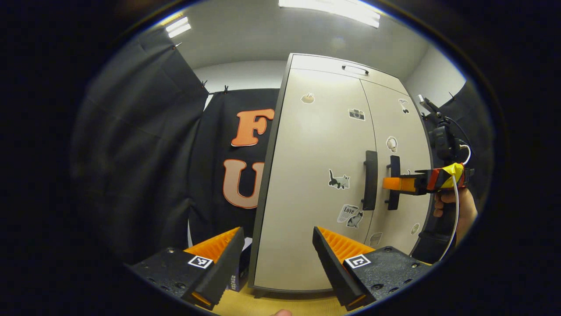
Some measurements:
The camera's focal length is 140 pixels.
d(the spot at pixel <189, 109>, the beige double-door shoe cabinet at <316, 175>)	0.991 m.
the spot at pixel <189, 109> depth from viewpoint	0.799 m.
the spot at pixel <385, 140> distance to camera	0.304 m.
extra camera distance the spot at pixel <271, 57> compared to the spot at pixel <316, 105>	1.412 m.
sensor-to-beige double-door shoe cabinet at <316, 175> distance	0.303 m.
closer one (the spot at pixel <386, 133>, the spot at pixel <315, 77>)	The spot at pixel <386, 133>.
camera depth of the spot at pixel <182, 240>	0.615 m.
